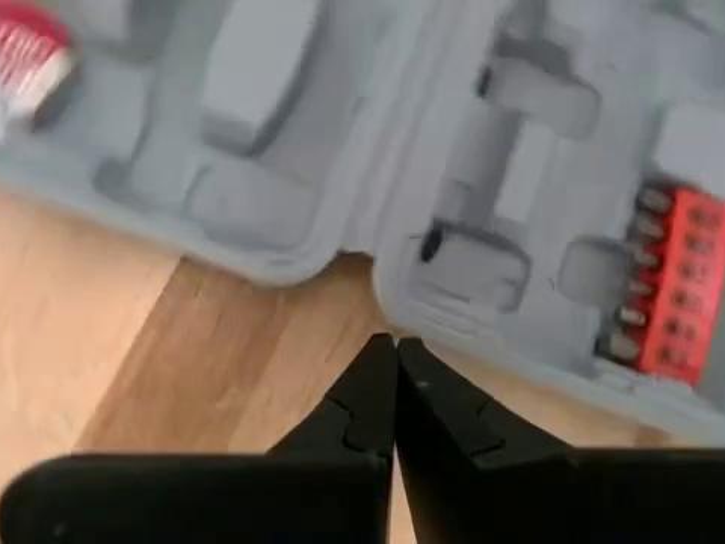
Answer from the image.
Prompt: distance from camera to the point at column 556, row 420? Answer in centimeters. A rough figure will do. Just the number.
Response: 14

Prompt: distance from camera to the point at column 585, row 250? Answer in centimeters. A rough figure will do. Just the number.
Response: 13

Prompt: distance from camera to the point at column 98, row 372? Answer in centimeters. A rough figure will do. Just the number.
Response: 12

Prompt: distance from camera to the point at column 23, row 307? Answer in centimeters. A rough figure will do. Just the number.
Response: 12

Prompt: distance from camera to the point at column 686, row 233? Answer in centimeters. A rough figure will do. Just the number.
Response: 13

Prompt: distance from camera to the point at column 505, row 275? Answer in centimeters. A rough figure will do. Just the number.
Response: 13

